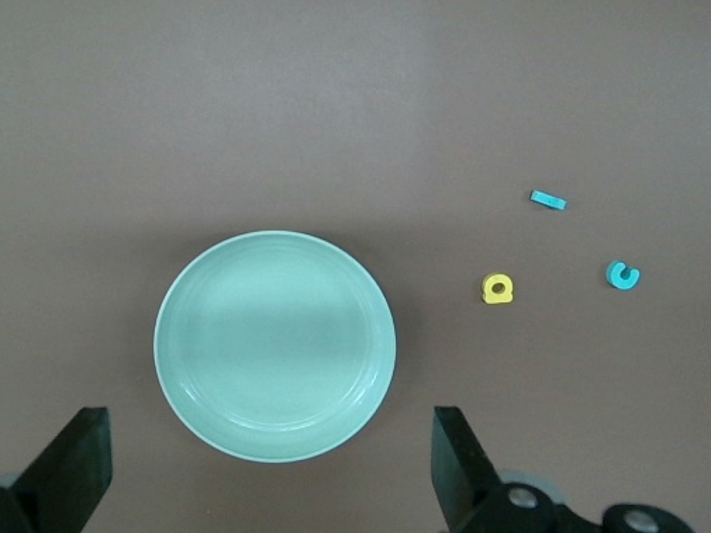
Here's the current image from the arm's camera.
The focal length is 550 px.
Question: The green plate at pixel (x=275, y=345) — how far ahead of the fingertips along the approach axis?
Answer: Roughly 0.295 meters.

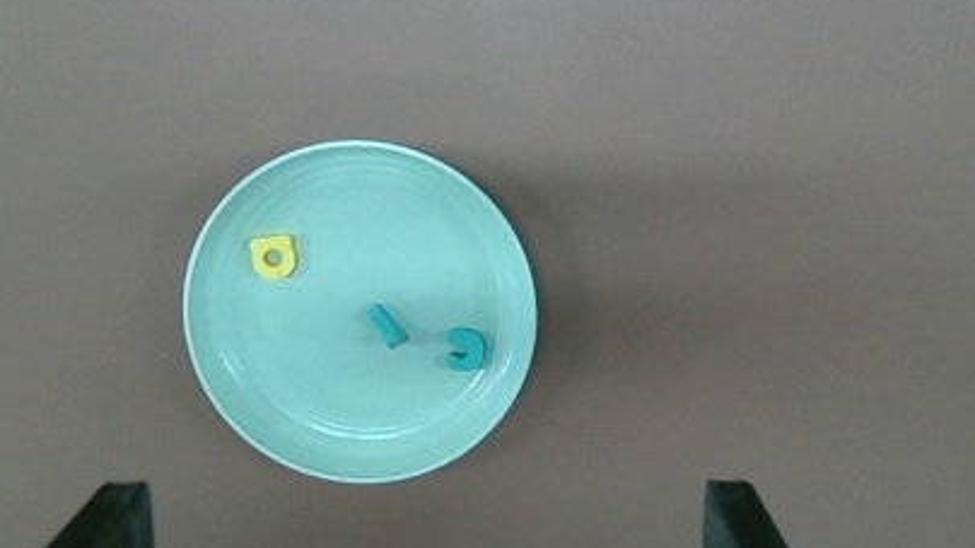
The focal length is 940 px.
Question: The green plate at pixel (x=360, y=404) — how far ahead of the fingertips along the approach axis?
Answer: Roughly 0.373 meters.

